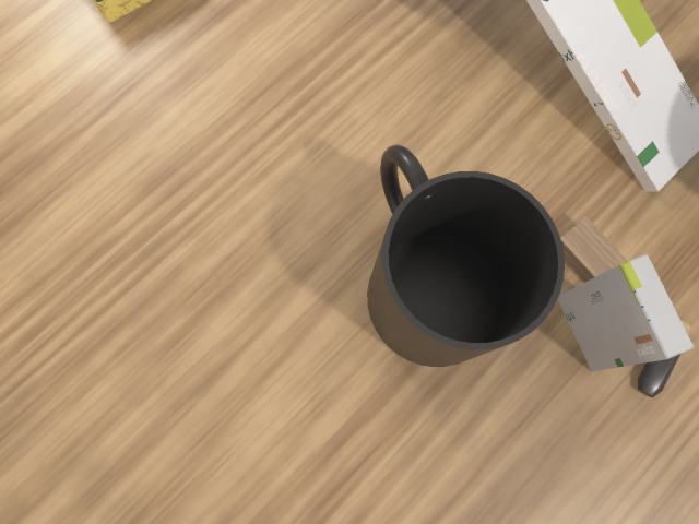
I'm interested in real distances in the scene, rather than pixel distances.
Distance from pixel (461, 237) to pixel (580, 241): 72 millimeters
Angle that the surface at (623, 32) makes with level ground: 25°
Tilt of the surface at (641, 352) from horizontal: 90°
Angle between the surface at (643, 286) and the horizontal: 0°
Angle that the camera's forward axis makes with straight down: 13°
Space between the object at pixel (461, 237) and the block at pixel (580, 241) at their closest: 40 millimeters
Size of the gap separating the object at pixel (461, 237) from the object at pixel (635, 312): 33 millimeters
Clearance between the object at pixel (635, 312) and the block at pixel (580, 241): 6 millimeters
